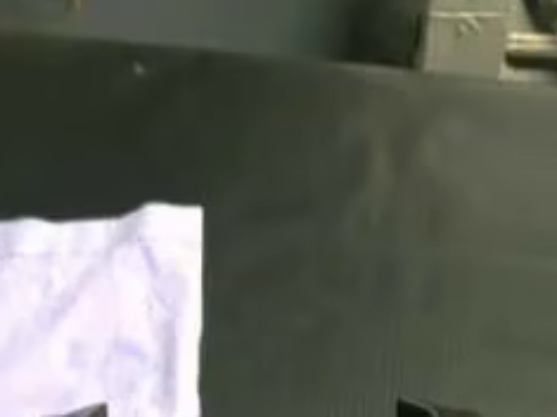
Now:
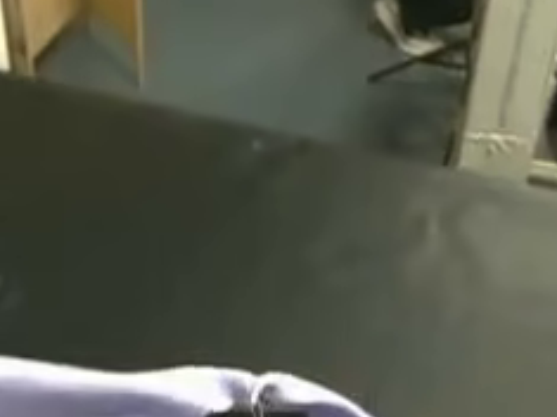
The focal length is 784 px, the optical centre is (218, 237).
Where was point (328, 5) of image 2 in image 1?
out of view
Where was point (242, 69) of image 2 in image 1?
out of view
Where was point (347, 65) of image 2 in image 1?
out of view
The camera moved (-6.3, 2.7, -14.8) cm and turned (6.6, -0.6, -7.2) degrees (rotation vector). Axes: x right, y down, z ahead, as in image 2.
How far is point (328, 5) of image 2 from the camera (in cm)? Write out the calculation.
Same point in image 1: out of view, so can't triangulate
Estimated depth ≈ 301.9 cm
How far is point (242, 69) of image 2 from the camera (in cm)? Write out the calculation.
Same point in image 1: out of view, so can't triangulate
Estimated depth ≈ 258.4 cm
